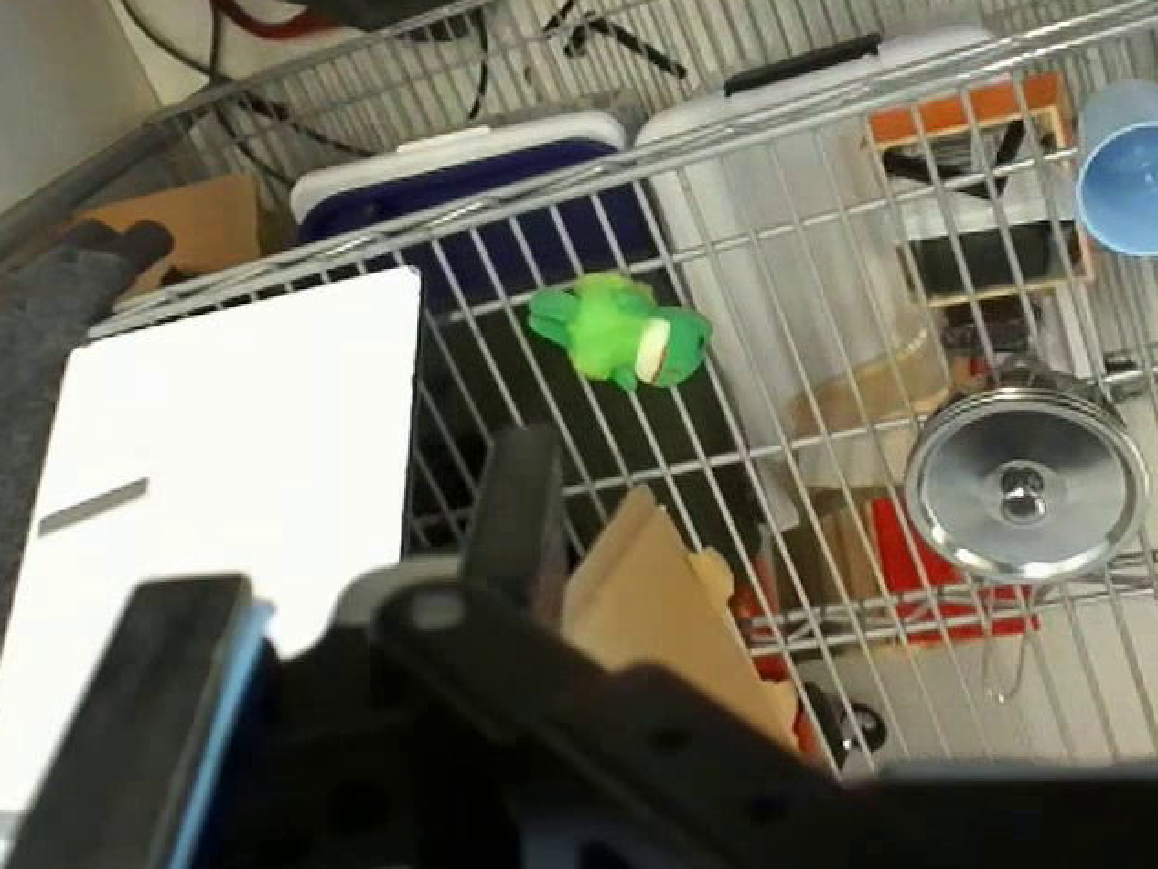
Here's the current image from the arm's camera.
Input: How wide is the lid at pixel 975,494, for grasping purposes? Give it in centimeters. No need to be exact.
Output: about 10 cm
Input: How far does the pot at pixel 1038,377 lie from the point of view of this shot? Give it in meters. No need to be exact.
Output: about 0.57 m
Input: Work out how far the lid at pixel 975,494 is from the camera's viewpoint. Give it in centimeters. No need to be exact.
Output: about 59 cm
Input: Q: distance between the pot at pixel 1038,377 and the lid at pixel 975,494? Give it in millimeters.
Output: about 59 mm
